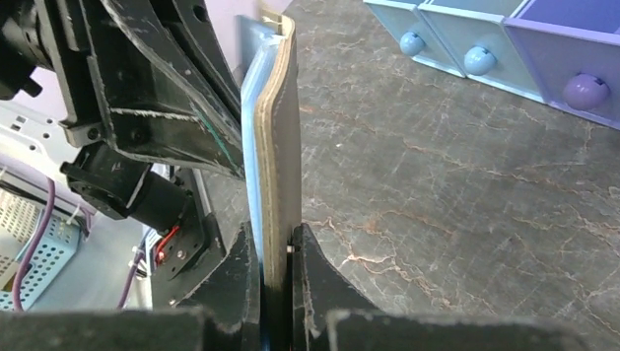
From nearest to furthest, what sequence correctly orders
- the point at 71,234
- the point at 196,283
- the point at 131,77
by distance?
the point at 131,77, the point at 196,283, the point at 71,234

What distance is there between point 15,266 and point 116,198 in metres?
0.436

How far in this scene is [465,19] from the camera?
0.259m

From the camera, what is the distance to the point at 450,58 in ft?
1.070

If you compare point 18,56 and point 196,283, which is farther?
point 196,283

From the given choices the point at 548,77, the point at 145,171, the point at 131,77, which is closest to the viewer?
the point at 131,77

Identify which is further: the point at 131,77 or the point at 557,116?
the point at 557,116

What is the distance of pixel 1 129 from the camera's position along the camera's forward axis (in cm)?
41.4

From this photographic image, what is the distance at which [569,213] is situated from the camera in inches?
9.34

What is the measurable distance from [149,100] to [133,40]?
34 millimetres

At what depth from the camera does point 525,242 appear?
0.244 metres

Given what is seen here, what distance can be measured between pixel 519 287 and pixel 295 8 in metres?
0.548

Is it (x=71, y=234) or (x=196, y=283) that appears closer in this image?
(x=196, y=283)

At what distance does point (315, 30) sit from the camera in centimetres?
57.0

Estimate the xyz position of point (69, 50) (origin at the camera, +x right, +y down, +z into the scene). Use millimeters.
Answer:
(-110, -57, 187)

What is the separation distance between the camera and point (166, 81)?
0.186 m

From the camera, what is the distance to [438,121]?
33.7 centimetres

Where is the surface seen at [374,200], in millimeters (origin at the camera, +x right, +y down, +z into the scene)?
(50, 20, 339)

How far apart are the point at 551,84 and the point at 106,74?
241 mm

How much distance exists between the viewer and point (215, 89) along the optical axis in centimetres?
18.7

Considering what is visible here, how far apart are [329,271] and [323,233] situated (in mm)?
259

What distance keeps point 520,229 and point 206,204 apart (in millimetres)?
369

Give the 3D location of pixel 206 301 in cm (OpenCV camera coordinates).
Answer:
(-2.0, 2.4, 8.0)
